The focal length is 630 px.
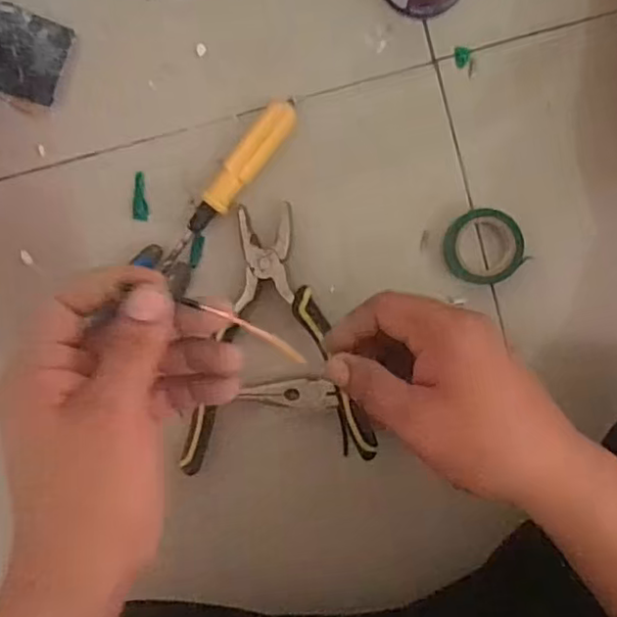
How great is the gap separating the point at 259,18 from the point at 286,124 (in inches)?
3.53

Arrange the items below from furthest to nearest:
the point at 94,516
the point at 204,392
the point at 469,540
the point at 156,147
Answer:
the point at 156,147, the point at 469,540, the point at 204,392, the point at 94,516

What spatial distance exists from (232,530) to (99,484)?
0.802ft

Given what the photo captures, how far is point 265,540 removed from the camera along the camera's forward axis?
1.571 ft

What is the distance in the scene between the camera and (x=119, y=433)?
0.257 metres

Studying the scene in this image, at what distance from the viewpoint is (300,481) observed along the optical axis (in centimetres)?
49.4

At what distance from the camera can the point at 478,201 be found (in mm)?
478

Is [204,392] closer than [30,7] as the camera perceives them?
Yes

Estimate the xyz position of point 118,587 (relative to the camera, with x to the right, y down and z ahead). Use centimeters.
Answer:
(-7.8, 11.4, 26.9)

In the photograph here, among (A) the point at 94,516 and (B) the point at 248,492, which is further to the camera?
(B) the point at 248,492

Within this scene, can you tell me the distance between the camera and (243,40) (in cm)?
48.0

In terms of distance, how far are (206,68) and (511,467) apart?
364 mm

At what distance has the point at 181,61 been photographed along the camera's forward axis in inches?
19.11

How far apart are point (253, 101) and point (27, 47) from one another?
178 mm

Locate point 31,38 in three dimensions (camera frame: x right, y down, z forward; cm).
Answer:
(-21.3, -20.8, 48.2)

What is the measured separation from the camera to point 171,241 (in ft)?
1.624

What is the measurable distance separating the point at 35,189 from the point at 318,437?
0.298 meters

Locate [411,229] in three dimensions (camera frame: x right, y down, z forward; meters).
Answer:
(0.080, -0.061, 0.483)

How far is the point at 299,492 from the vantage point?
0.492 m

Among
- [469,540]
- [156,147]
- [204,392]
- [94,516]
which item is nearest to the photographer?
[94,516]

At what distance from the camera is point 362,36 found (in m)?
0.474

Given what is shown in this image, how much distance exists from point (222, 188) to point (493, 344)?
9.53 inches

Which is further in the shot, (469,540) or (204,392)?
(469,540)
